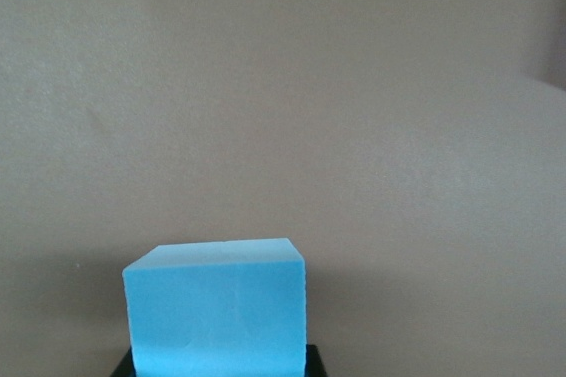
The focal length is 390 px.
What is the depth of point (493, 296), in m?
0.234
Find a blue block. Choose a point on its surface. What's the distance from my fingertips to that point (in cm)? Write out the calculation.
Where the fingertips would meet: pixel (224, 361), depth: about 16.4 cm
Blue block: pixel (218, 308), depth: about 13.6 cm
Ahead = object depth - fingertip depth = 13.6 - 16.4 = -2.8 cm
Right of the fingertips: about 0.0 cm
Down from the fingertips: about -3.0 cm
Straight-line distance = sqrt(ahead^2 + right^2 + down^2) = sqrt((-2.8)^2 + 0.0^2 + (-3.0)^2) = 4.1 cm
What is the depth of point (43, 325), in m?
0.194
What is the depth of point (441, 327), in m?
0.229
